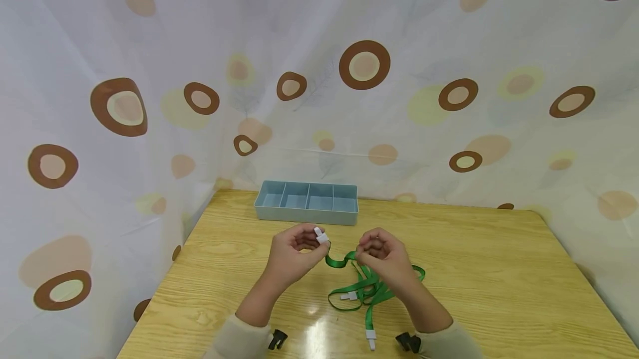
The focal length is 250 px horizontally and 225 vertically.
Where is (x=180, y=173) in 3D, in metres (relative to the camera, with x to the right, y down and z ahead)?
(-0.332, -0.018, 0.614)

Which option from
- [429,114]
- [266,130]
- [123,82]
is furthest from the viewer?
[266,130]

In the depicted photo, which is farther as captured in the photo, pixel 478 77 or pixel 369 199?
pixel 369 199

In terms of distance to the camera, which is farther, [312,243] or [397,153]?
[397,153]

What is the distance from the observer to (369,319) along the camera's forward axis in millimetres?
515

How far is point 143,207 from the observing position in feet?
1.605

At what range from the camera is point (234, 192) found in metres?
0.804

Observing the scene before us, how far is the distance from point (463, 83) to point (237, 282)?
694 mm

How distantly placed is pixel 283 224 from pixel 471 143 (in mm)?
533

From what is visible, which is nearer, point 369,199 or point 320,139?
point 320,139

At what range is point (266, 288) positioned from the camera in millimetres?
387

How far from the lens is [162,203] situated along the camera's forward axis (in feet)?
1.672

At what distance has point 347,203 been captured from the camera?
760 mm

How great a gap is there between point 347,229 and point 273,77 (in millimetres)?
468

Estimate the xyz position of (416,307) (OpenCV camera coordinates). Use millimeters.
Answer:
(162, 221, 387)

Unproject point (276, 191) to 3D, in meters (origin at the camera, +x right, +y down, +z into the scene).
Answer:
(-0.121, 0.039, 0.802)

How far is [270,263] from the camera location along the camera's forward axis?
41.9 centimetres

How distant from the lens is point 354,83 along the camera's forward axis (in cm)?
52.4

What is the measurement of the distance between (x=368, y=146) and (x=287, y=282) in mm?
411

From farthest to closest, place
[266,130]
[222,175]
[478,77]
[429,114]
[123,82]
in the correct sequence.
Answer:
[222,175] → [266,130] → [429,114] → [478,77] → [123,82]

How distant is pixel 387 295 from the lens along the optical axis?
548 mm

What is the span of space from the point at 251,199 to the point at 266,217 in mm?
104

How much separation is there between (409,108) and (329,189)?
0.334 meters
